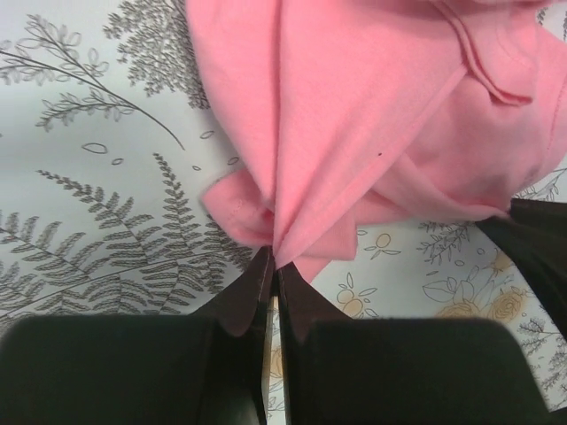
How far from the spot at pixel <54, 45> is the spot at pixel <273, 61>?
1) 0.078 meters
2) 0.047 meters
1)
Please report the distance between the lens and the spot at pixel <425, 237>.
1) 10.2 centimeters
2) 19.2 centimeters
2)
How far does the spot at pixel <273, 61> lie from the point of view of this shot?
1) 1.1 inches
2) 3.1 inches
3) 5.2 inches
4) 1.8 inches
3)
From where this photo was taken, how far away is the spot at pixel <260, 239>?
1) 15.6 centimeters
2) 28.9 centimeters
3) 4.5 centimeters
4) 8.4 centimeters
1)
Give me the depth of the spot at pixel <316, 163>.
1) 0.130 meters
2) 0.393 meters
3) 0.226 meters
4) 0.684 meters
1)
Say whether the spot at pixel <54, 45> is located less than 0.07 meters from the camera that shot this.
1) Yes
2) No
2)
